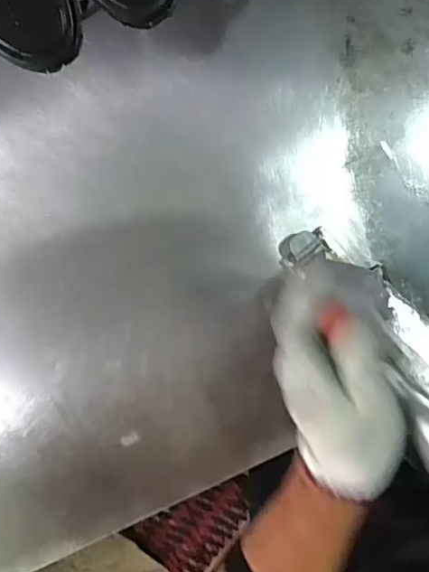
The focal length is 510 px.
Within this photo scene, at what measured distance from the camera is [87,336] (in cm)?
63.8

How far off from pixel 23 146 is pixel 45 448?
365mm

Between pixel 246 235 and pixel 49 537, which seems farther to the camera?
pixel 49 537

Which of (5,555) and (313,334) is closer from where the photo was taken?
(313,334)

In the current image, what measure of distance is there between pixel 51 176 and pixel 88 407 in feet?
0.916

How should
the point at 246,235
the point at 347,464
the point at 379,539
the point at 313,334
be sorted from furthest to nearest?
the point at 246,235, the point at 379,539, the point at 347,464, the point at 313,334

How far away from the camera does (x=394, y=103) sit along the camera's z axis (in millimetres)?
538

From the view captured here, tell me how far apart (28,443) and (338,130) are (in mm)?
523

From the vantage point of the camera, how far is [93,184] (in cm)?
62.1

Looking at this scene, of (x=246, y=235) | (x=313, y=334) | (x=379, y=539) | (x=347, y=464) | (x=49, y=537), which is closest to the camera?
(x=313, y=334)

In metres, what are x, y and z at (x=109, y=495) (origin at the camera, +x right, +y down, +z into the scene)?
(-0.120, 0.236, 0.662)

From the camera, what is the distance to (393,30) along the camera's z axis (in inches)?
20.65

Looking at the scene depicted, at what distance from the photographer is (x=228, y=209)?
59.9 centimetres

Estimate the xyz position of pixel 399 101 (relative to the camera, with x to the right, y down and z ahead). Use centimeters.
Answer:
(21.0, -20.9, 53.7)

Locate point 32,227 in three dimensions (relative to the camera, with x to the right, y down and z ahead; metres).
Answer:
(-0.220, -0.075, 0.628)

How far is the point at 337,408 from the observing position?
0.336 meters

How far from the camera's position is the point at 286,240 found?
0.565 m

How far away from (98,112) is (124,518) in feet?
1.581

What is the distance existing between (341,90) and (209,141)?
0.167 meters

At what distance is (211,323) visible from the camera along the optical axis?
24.72 inches

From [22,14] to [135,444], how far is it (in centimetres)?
47.9

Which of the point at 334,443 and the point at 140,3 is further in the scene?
the point at 140,3

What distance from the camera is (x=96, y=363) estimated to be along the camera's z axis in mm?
640
